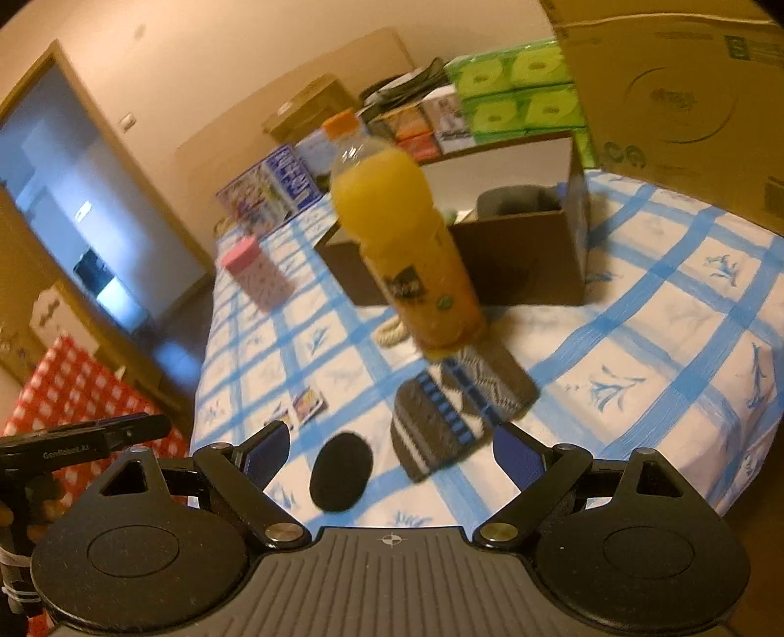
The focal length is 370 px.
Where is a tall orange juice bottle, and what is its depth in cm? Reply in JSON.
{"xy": [382, 200], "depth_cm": 28.8}
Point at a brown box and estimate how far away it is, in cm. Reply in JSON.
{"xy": [325, 96], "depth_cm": 143.9}
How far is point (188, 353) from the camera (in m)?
2.25
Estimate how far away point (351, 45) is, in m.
1.50
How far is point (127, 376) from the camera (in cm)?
130.9
